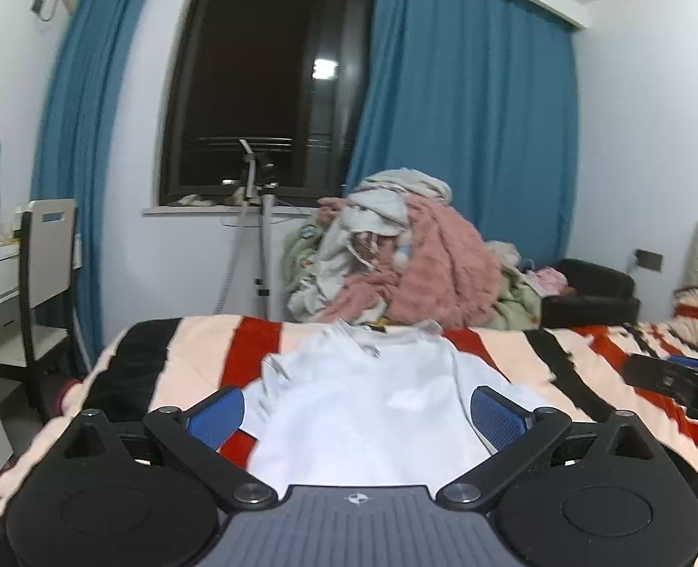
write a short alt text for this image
A robot gripper faces a white shirt laid on a striped bed, with a heap of laundry and blue curtains behind it.
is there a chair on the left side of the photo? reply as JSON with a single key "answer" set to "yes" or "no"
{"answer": "yes"}
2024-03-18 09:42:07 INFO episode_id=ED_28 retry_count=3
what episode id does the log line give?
The episode id is ED_28.
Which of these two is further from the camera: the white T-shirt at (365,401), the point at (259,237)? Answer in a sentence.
It would be the point at (259,237).
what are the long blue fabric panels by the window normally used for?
They are curtains, used to block light and give privacy.
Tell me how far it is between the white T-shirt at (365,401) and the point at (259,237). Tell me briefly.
Looks like 1.08 m.
